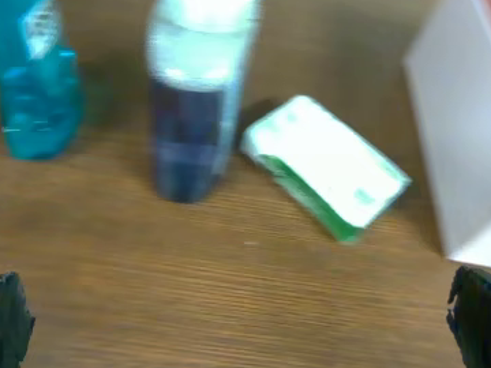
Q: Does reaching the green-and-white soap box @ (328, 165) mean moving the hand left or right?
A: Right.
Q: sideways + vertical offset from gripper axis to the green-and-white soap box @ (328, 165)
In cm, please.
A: Right by 4.8 centimeters and down by 5.6 centimeters.
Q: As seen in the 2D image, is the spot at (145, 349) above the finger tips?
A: No.
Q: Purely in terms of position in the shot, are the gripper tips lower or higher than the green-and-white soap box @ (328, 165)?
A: Lower.
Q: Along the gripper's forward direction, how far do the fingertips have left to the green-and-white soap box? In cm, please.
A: Around 15.6 centimeters.
